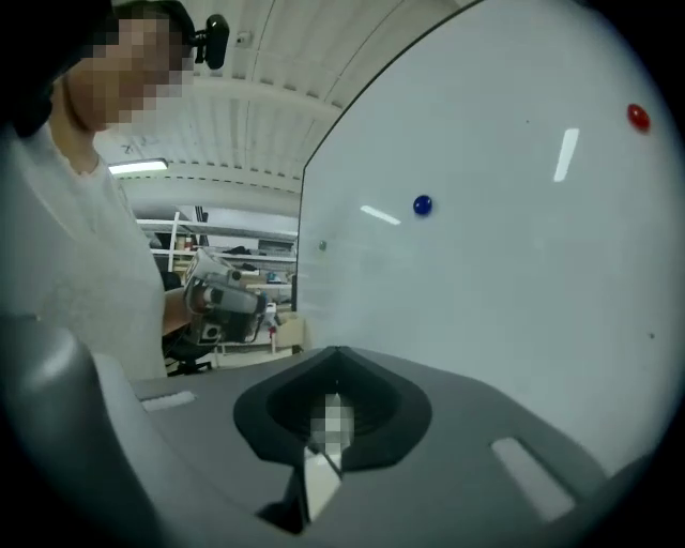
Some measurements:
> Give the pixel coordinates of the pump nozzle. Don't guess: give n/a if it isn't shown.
n/a
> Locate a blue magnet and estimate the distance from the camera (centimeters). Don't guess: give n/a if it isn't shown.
column 422, row 206, 19.9 cm
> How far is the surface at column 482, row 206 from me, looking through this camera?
Roughly 13.9 cm.
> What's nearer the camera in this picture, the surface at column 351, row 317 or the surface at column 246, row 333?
The surface at column 246, row 333.
